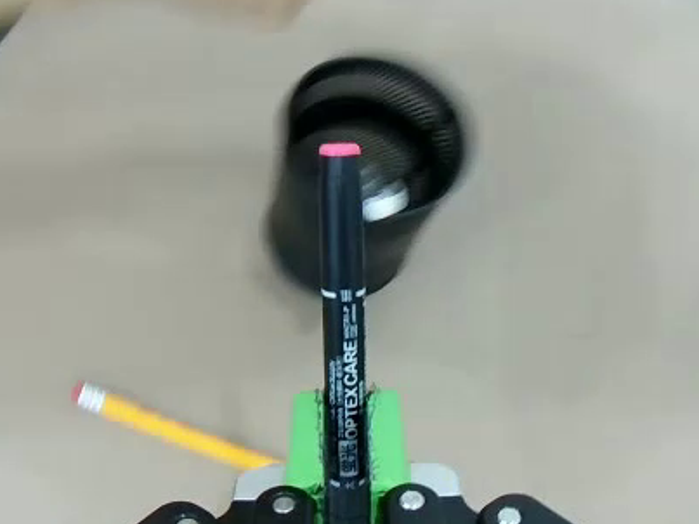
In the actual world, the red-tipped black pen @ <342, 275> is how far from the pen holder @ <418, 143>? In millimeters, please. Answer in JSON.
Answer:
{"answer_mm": 173}
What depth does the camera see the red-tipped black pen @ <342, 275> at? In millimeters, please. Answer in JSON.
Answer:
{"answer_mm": 122}
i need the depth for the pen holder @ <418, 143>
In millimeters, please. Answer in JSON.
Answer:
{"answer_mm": 282}
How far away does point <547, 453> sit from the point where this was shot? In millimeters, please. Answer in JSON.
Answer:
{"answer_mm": 319}
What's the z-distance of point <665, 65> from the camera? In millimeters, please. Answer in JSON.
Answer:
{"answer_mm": 455}
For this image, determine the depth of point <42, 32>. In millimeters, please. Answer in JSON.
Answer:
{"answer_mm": 362}
